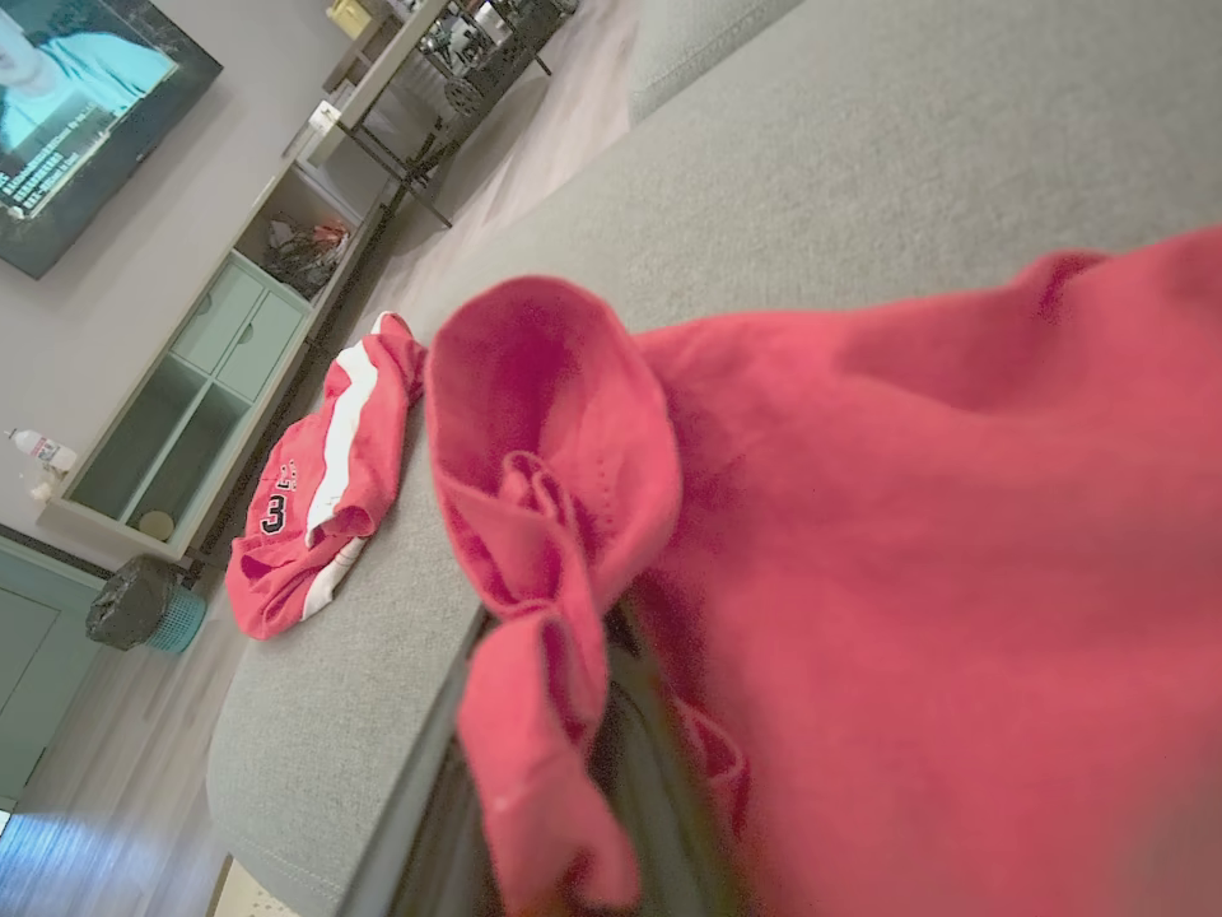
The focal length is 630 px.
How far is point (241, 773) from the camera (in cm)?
37.8
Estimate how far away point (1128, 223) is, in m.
0.13
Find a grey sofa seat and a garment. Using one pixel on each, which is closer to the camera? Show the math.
Grey sofa seat: at (919, 138), depth: about 18.8 cm
Garment: at (325, 494), depth: about 36.0 cm
Depths: 18.8 < 36.0
Answer: grey sofa seat
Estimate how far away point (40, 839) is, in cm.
199.7
